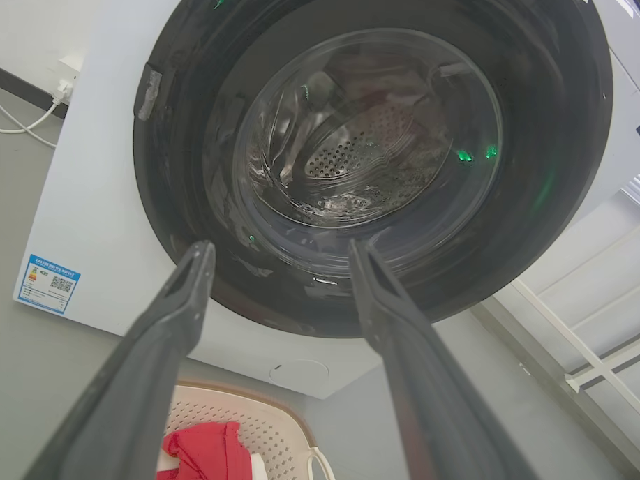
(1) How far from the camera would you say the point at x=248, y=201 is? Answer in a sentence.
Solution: It's about 43.8 cm away.
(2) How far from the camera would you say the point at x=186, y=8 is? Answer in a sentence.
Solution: It's about 27.0 cm away.
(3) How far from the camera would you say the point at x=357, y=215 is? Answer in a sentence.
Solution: It's about 52.0 cm away.
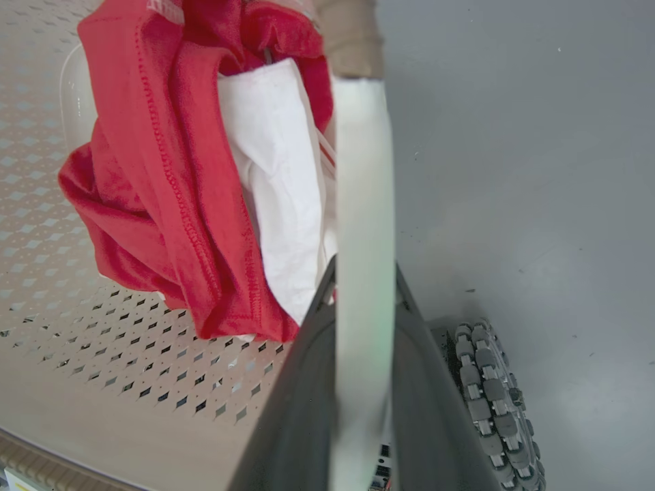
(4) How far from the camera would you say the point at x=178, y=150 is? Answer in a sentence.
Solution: It's about 16.9 cm away.
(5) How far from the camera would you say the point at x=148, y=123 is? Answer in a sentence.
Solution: It's about 16.0 cm away.
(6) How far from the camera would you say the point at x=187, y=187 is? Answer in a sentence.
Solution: It's about 17.4 cm away.
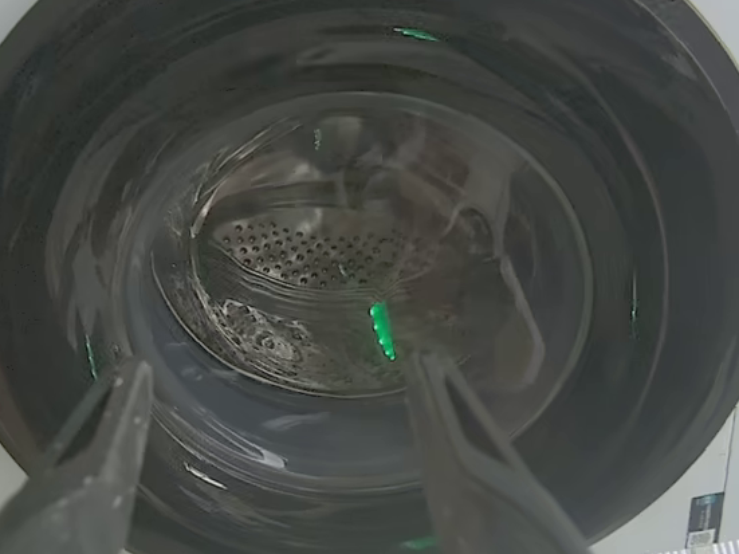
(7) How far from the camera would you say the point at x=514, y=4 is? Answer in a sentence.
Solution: It's about 33.1 cm away.
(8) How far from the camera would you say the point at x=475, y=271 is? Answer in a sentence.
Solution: It's about 46.4 cm away.
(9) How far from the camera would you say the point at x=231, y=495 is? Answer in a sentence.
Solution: It's about 49.7 cm away.
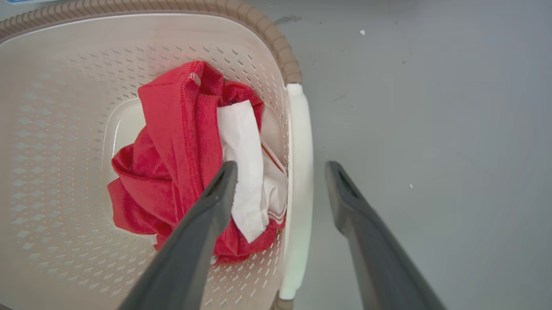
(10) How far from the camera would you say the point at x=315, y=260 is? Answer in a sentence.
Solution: It's about 27.3 cm away.
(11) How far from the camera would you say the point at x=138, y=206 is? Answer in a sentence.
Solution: It's about 25.5 cm away.
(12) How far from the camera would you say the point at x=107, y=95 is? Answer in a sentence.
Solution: It's about 28.8 cm away.
